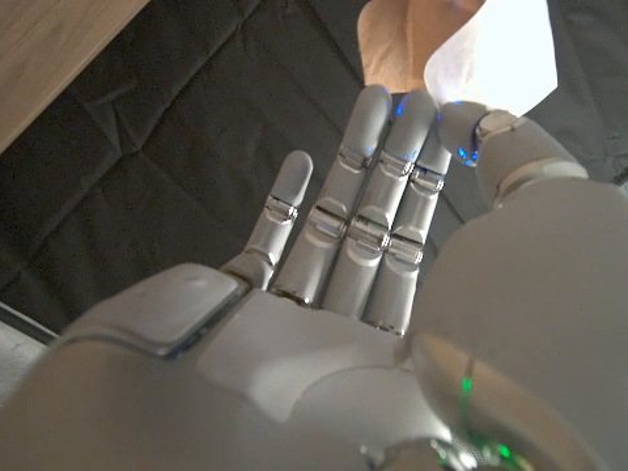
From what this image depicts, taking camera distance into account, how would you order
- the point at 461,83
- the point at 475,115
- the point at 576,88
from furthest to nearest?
the point at 576,88 → the point at 461,83 → the point at 475,115

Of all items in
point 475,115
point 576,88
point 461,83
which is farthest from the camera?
point 576,88

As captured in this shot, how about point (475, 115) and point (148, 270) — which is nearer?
point (475, 115)

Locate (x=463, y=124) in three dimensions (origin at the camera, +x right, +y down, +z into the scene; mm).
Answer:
(52, -35, 95)

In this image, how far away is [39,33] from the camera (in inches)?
15.80

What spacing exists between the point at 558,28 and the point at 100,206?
3.022ft

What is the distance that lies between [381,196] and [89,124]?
2.071 ft

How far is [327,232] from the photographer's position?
4.49 inches

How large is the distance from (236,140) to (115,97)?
19.8 centimetres

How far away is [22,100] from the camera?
46.8 cm

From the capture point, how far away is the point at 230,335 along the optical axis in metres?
0.065

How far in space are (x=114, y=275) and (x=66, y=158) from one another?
0.206 metres

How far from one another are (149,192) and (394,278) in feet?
1.958

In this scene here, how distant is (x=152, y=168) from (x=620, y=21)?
94.5 cm

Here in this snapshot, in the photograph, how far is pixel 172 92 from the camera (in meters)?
0.560

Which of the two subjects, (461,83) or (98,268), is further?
(98,268)

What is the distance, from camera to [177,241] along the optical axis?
0.623m

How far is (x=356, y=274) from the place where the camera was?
0.109 meters

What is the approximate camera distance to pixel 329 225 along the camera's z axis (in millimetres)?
115

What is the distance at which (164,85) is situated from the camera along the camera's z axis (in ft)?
1.828

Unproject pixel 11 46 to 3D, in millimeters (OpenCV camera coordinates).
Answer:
(-334, -195, 390)

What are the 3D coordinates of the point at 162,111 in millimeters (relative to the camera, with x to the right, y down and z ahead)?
(-259, -200, 567)
